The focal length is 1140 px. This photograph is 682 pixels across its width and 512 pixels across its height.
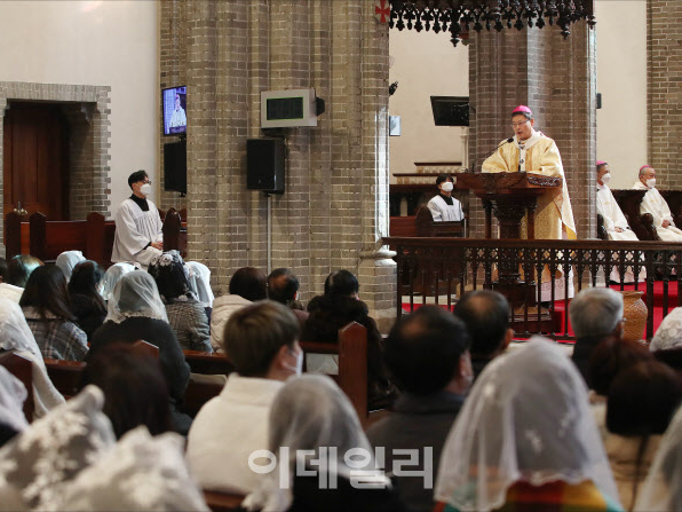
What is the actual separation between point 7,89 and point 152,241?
219 inches

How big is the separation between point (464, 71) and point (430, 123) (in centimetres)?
125

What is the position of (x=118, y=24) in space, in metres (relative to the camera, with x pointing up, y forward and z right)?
(3.70, 18.22, -3.56)

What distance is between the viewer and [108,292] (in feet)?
32.0

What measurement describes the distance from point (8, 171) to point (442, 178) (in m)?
7.09

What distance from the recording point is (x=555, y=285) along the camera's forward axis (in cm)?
1145

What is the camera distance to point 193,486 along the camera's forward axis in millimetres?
2502

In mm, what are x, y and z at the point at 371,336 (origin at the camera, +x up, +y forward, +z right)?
(-489, 6949, 185)

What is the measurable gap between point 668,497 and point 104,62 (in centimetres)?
1629

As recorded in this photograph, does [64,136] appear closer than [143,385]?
No

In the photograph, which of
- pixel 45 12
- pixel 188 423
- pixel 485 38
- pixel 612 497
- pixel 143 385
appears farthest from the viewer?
pixel 45 12

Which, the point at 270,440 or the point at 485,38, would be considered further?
the point at 485,38

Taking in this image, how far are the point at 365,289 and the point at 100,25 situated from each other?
8.75m

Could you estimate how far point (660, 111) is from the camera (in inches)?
737

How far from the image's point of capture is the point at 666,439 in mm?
2917

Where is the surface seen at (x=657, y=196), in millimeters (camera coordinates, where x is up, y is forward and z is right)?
(887, 16974, 4716)

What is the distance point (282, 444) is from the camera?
10.0 feet

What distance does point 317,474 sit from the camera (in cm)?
300

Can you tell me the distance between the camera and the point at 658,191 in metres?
17.1

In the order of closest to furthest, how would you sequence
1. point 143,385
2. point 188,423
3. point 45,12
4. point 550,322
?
point 143,385, point 188,423, point 550,322, point 45,12

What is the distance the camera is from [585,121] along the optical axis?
46.6ft

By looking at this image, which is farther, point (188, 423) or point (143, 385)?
point (188, 423)

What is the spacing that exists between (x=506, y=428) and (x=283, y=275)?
4982 mm
